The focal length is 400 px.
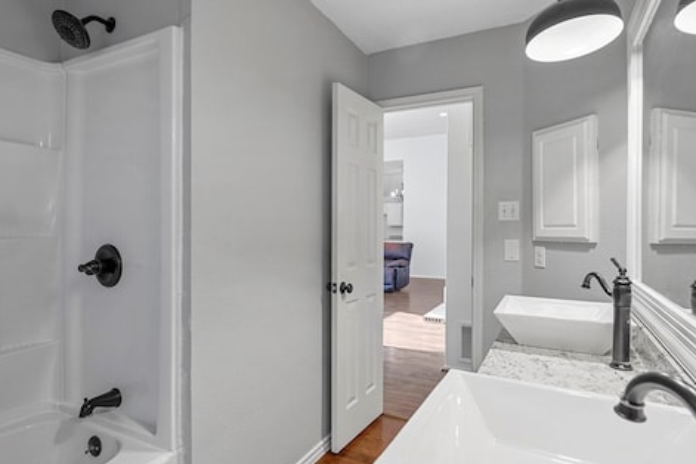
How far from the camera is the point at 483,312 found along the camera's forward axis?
254 cm

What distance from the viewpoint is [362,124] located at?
99.8 inches

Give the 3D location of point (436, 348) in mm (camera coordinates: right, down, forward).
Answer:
(889, 1174, 4143)

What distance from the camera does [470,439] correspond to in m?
1.03

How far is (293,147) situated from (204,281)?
2.86 feet

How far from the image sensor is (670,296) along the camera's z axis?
50.8 inches

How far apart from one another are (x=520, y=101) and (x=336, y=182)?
48.1 inches

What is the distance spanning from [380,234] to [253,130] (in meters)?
1.33

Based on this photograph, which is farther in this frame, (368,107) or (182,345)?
(368,107)

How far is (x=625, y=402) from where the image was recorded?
0.69 m

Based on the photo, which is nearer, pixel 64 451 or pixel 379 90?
pixel 64 451

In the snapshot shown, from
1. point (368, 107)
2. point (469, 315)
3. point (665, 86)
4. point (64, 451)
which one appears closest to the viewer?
point (665, 86)

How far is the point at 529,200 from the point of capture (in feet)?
7.79

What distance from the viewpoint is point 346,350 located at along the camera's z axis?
2.40m

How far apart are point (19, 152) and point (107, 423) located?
3.95 ft

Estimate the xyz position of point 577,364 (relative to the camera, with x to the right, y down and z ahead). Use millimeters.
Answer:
(767, 443, 1398)

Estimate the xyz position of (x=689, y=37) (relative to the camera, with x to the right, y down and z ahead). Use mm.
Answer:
(904, -519, 1094)

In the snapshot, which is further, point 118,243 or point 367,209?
point 367,209

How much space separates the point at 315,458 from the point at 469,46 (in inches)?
104

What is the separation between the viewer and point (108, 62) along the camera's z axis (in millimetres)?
1641

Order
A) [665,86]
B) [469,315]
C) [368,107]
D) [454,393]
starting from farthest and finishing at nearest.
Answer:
1. [469,315]
2. [368,107]
3. [665,86]
4. [454,393]

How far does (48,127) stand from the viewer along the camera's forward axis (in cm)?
175

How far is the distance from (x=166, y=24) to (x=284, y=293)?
4.21 ft
